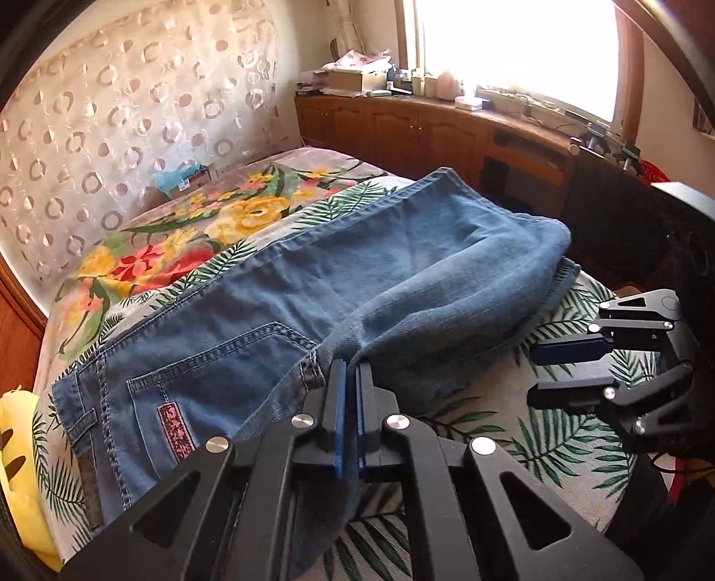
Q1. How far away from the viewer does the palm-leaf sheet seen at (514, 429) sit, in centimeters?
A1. The depth is 15.2 centimeters.

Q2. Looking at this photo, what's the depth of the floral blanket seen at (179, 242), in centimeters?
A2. Around 78.5 centimeters.

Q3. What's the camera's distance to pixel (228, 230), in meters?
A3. Somewhere near 0.784 meters.

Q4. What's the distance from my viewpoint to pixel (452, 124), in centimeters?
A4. Depth: 100.5 centimeters.

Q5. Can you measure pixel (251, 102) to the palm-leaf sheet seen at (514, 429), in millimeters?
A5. 1999 millimeters

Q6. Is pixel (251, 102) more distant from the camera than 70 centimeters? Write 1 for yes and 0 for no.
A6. 1

